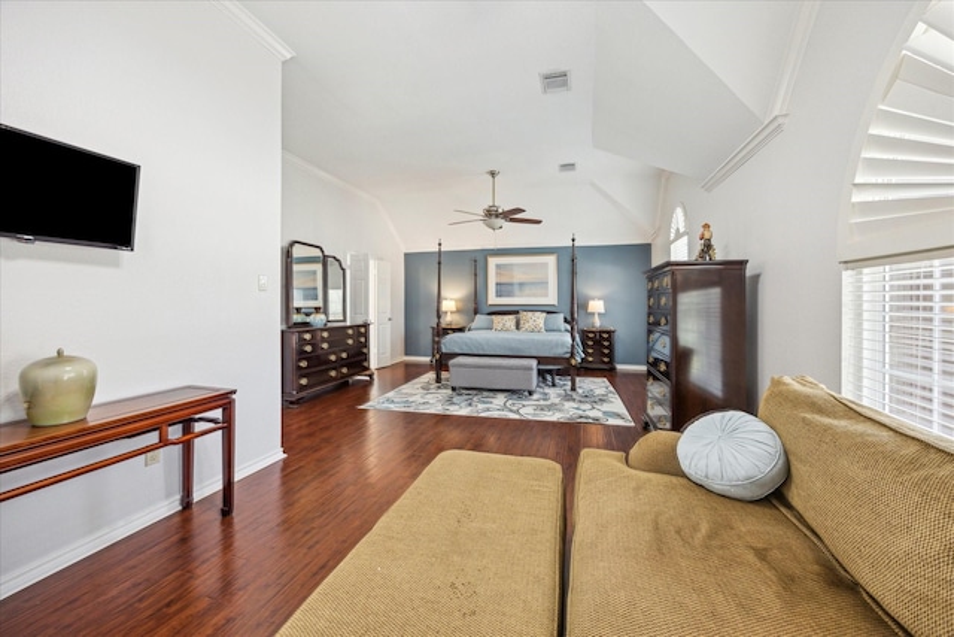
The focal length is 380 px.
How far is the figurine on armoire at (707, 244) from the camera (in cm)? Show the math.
Opposite edges: (706, 222), (705, 261)
Real size ≈ 30.3 cm
Size in pixels = √((706 - 705)² + (261 - 222)²) = 39 px
Distance = focal length · real size / size in pixels = 380 · 30.3 / 39 = 295.2 cm
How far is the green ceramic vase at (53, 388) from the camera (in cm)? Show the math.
Opposite edges: (18, 382), (97, 382)
Real size ≈ 30.8 cm
Size in pixels = 97 - 18 = 79 px
Distance = focal length · real size / size in pixels = 380 · 30.8 / 79 = 148.2 cm
